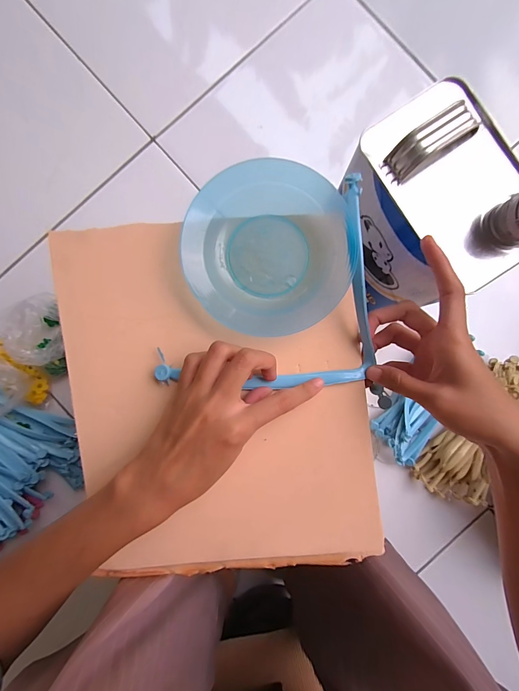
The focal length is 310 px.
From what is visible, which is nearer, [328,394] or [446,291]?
[446,291]

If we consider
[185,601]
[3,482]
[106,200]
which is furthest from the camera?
[106,200]

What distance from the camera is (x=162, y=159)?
0.510m

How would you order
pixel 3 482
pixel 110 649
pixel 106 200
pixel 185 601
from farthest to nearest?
pixel 106 200 > pixel 3 482 > pixel 185 601 > pixel 110 649

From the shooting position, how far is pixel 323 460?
262mm

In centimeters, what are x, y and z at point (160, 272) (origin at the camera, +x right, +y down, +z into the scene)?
(-8.2, -6.1, 26.1)

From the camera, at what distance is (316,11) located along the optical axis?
48.9 centimetres

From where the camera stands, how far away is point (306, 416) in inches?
10.35

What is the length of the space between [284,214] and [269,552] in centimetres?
27.3

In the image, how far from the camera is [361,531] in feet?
0.820

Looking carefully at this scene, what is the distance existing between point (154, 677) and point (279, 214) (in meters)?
0.344

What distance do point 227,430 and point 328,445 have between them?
9.9 centimetres

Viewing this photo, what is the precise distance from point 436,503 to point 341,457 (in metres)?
0.340

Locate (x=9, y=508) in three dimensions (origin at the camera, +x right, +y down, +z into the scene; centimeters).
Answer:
(-32.9, 21.5, 41.3)

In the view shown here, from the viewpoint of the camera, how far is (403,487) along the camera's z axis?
49.7 centimetres

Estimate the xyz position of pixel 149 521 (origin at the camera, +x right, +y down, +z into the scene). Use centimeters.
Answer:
(-7.6, 12.1, 21.6)

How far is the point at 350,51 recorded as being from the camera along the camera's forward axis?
1.654 ft

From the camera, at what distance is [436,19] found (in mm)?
1889

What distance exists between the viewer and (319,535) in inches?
9.96

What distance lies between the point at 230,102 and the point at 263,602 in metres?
0.788

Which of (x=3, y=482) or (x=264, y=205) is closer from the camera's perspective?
(x=264, y=205)

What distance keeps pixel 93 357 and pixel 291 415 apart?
0.168 m

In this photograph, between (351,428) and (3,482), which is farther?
(3,482)
